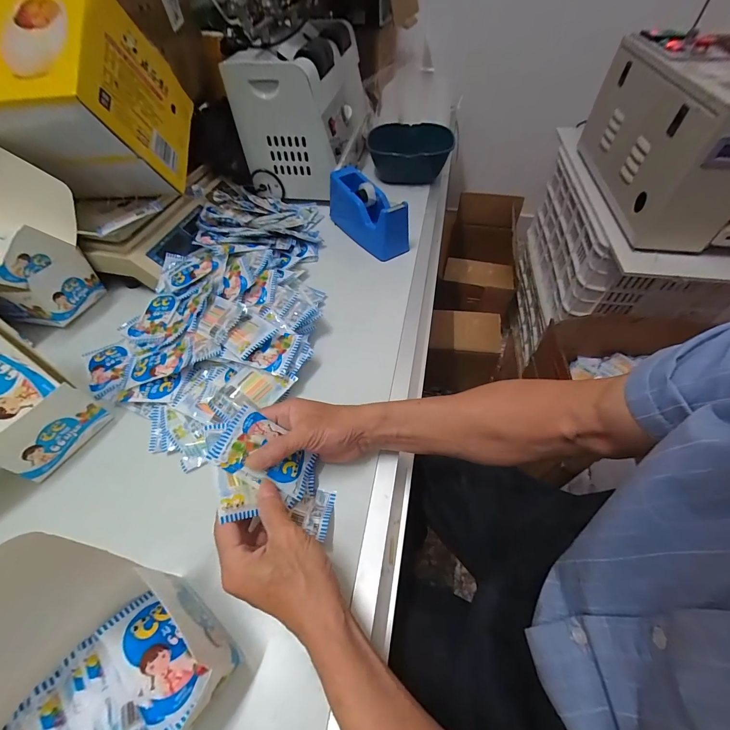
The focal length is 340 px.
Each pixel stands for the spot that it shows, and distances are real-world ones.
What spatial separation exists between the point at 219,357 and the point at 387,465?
27.2cm

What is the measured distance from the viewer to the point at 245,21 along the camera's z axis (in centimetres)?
57.2

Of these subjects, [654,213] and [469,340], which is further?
[469,340]

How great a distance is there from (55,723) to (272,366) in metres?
0.344

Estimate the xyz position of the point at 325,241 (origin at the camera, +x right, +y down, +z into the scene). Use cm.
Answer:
(-8.1, -25.7, 69.7)

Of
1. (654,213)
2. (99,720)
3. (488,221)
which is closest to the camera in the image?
(99,720)

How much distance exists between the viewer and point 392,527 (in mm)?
409

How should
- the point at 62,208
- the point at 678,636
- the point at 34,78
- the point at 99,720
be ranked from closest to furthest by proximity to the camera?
the point at 678,636 < the point at 99,720 < the point at 34,78 < the point at 62,208

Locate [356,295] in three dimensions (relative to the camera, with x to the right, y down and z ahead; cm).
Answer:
(-1.7, -13.4, 65.1)

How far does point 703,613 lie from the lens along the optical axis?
0.177 metres

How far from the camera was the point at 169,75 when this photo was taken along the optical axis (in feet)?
1.813

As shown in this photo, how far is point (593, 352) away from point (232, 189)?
107.4 centimetres

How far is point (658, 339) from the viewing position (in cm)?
92.9

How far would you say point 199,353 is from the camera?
473 mm

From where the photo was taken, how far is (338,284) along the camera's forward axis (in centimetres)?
65.1

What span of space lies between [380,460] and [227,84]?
2.436 ft

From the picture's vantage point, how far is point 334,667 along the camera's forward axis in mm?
238

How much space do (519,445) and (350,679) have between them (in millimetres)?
250

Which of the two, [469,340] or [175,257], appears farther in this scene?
[469,340]

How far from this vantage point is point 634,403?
0.895 ft

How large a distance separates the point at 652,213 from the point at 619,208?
0.125 meters

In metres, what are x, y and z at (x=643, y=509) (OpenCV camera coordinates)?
(0.189, 0.098, 0.228)

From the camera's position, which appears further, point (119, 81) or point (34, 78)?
point (119, 81)
